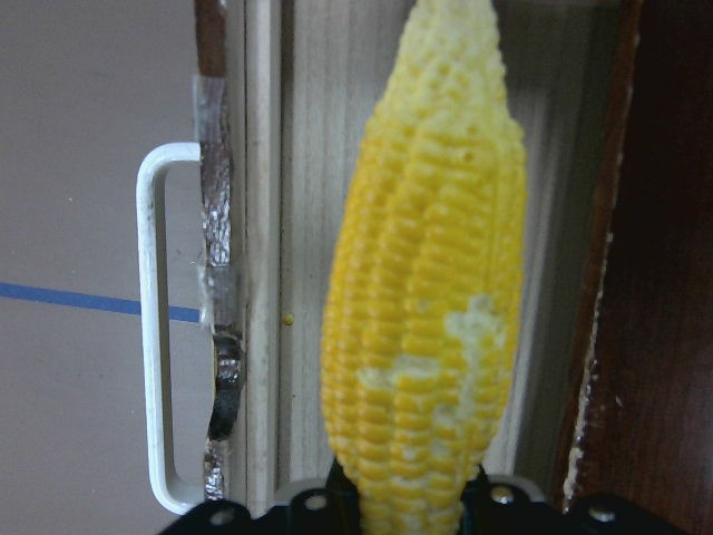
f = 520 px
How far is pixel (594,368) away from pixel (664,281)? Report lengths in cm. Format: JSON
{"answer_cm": 3.7}
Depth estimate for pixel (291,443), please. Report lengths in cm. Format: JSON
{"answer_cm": 24.1}
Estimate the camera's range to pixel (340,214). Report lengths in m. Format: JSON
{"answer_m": 0.221}
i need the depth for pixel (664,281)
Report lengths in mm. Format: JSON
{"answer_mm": 169}
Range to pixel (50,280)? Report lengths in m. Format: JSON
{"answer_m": 0.360}
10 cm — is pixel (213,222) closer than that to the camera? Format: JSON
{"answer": false}
